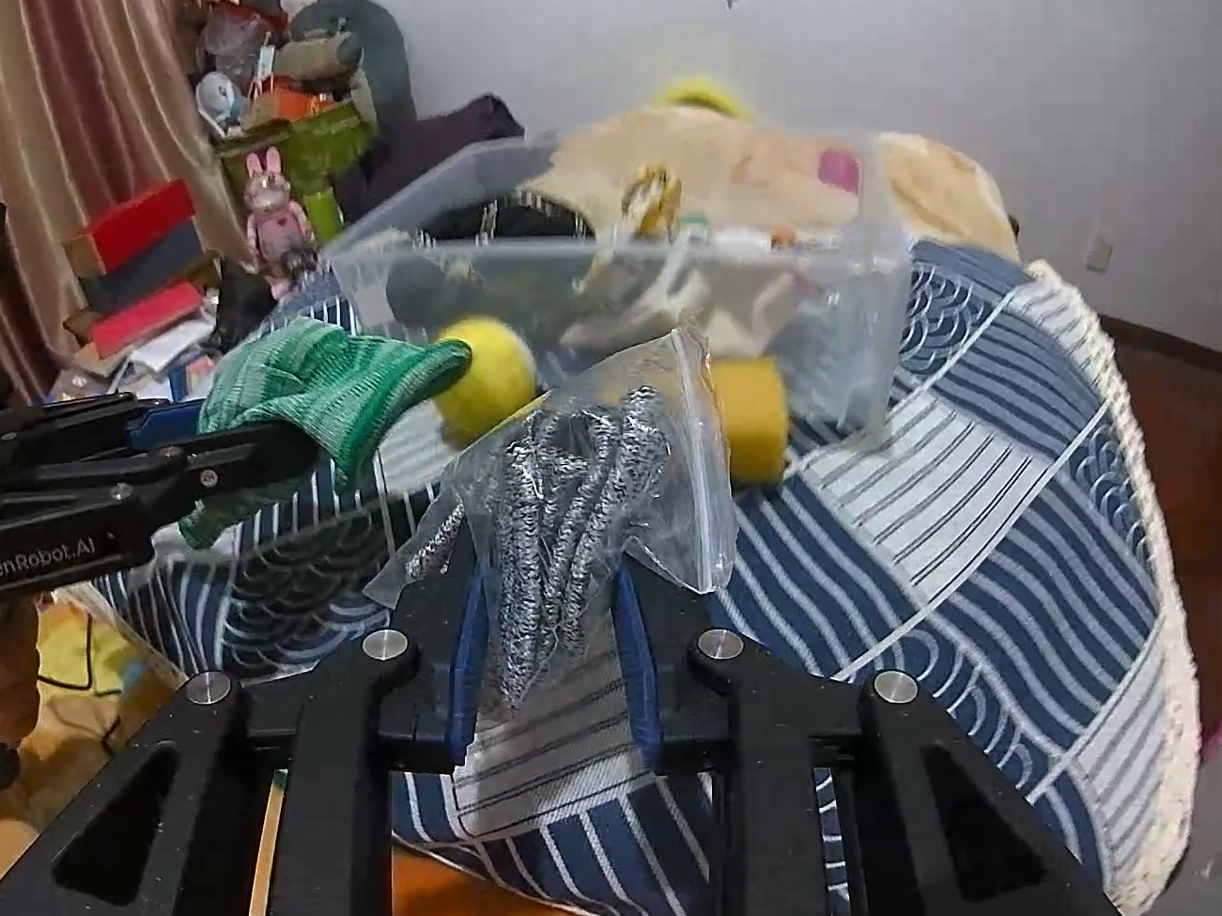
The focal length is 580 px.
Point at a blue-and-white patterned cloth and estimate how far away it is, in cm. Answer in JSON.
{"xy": [991, 553], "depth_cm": 13.9}
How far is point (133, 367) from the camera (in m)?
0.742
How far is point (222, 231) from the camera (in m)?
1.591
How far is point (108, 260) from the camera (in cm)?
86.7
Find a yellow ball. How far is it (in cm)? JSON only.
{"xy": [495, 384], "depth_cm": 21.7}
